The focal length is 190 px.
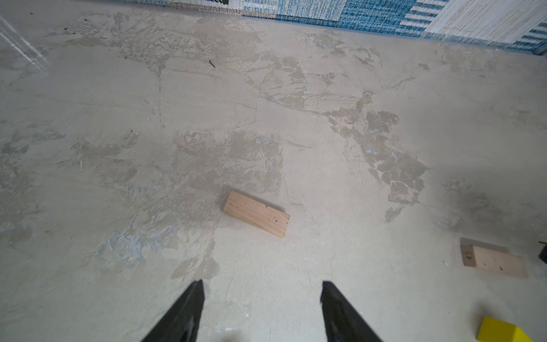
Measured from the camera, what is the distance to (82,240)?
0.20 meters

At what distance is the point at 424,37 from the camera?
1.456ft

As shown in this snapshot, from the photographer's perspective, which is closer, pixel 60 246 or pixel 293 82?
pixel 60 246

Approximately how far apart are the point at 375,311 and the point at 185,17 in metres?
0.48

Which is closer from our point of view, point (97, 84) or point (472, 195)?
point (97, 84)

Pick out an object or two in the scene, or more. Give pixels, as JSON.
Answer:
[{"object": "tan bar", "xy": [494, 262]}]

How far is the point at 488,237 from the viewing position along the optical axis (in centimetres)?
27.1

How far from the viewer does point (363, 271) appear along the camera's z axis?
0.23m

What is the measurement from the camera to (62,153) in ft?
0.74

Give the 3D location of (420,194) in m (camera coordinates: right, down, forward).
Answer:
(0.230, 0.040, 0.278)

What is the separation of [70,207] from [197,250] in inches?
5.68

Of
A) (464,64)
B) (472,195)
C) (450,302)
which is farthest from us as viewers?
(464,64)

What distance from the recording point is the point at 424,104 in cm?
34.3

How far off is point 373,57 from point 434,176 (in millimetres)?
227

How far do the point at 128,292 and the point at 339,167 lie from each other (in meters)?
0.28

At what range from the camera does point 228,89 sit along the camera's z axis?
29.0 centimetres

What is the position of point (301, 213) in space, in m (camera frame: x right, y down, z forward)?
(0.049, 0.057, 0.243)

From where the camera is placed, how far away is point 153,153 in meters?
0.24
